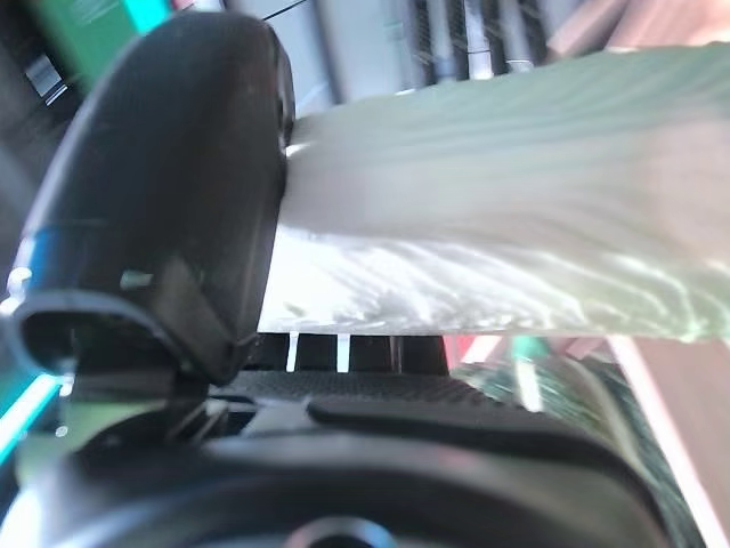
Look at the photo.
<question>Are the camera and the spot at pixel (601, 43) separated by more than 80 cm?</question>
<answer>No</answer>
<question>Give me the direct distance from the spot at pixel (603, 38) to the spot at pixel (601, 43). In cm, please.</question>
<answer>About 0.7 cm</answer>
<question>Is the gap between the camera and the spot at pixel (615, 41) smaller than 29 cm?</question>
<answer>No</answer>
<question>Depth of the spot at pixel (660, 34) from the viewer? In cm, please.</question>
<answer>About 46.7 cm</answer>
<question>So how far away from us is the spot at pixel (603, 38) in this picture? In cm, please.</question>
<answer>About 49.7 cm</answer>
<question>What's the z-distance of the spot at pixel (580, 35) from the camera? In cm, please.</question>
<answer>About 51.6 cm</answer>
